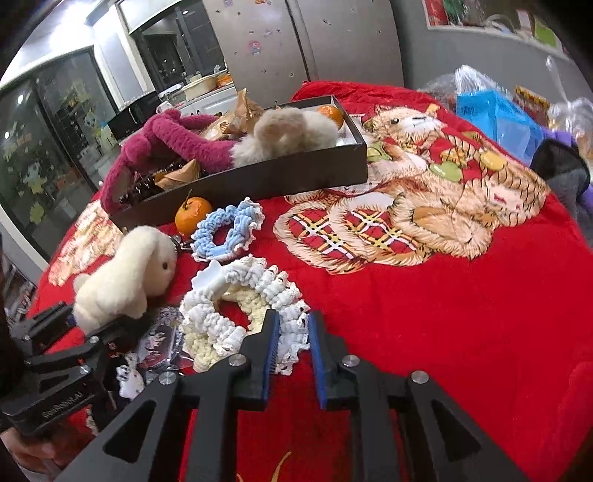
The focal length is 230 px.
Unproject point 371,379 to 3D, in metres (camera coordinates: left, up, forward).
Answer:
(-0.025, -0.039, 0.061)

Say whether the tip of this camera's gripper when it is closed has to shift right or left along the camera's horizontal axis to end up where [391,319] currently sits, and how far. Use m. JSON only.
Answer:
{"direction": "right", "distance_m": 0.052}

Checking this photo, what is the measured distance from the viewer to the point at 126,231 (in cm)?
24.4

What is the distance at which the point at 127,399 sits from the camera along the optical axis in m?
0.091

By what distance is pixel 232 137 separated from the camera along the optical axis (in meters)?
0.213

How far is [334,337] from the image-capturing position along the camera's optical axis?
0.089m

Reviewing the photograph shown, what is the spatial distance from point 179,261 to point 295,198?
11.6 centimetres

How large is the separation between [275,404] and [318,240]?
10.8cm

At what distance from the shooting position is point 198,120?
0.831 ft

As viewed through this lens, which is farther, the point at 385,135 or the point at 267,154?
the point at 385,135

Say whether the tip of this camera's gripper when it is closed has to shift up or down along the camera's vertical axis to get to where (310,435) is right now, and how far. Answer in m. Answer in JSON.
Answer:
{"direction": "down", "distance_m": 0.049}

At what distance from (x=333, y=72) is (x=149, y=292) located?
122.1cm

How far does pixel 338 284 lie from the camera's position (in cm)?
13.3

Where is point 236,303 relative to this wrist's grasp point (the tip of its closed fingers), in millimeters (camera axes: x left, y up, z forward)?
(36, 7, 8)

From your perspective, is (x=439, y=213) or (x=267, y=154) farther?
(x=267, y=154)

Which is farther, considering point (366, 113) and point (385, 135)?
point (366, 113)

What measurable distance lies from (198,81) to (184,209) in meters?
1.759

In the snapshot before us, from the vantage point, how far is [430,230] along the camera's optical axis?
139 mm

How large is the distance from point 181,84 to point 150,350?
2.284 m

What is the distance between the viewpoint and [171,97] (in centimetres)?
141.6

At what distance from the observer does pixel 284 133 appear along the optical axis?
0.503ft

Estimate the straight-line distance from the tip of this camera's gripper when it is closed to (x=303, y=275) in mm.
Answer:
29

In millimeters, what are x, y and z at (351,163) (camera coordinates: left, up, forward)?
(-49, 77, 174)

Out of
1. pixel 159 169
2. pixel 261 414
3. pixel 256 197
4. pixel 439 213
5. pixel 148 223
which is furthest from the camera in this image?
pixel 159 169

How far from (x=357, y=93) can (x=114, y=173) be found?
0.438 metres

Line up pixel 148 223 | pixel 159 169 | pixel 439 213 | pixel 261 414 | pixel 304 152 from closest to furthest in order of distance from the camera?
pixel 261 414 < pixel 439 213 < pixel 304 152 < pixel 148 223 < pixel 159 169

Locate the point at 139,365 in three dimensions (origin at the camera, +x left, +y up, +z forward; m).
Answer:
(0.104, -0.075, 0.116)
